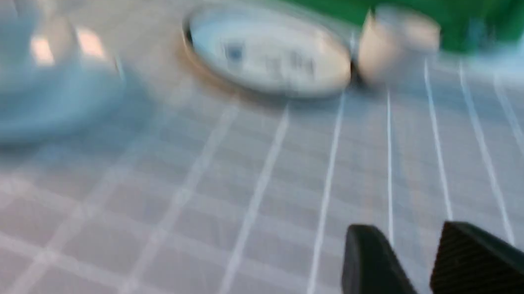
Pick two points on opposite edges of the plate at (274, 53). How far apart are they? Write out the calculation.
Physical size ≈ 17.2 cm
Opposite edges: (184, 39), (350, 64)
Apparent size = √((350 - 184)² + (64 - 39)²) = 168 px
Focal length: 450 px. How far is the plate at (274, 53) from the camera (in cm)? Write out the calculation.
Distance = focal length · physical size / apparent size = 450 · 17.2 / 168 = 46.1 cm
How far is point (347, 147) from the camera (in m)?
0.377
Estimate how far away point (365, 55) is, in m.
0.475
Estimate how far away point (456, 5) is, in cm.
60.7
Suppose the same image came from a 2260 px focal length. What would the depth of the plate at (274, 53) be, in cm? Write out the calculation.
Distance = focal length · physical size / apparent size = 2260 · 17.2 / 168 = 231.4 cm
